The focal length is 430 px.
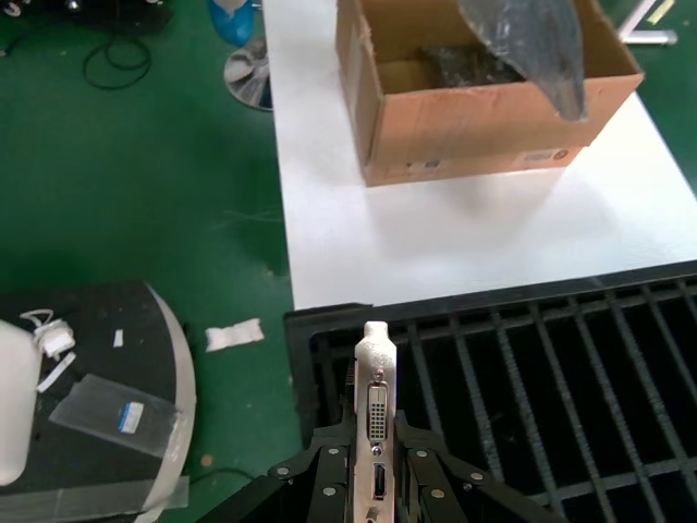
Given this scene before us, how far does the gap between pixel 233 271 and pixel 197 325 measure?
0.195 metres

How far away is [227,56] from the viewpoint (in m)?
1.725

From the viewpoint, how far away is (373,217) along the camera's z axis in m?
0.573

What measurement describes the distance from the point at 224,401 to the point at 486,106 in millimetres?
1019

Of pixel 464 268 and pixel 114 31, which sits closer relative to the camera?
pixel 464 268

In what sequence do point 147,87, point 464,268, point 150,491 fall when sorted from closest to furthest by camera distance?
point 464,268 < point 150,491 < point 147,87

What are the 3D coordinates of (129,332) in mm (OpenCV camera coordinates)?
(-493, 153, 942)

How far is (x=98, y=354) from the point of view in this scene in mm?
914

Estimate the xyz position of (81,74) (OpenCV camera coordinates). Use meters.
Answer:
(-1.040, -0.731, 1.627)

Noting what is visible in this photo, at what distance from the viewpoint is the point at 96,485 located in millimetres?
812

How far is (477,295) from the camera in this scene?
1.222 ft

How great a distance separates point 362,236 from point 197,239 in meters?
0.960

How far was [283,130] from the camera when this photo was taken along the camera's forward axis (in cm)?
62.7

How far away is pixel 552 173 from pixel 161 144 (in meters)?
1.357

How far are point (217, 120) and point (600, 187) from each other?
53.65 inches

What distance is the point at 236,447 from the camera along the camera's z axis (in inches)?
44.30

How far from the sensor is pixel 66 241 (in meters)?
1.337

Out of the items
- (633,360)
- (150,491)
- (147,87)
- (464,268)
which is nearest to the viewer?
(633,360)

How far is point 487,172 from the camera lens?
60.6 cm

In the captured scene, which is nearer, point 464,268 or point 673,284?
point 673,284

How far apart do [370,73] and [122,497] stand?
869mm

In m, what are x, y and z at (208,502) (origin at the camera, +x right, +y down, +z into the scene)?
(-0.359, 0.603, 1.067)

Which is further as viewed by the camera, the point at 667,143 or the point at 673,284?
the point at 667,143
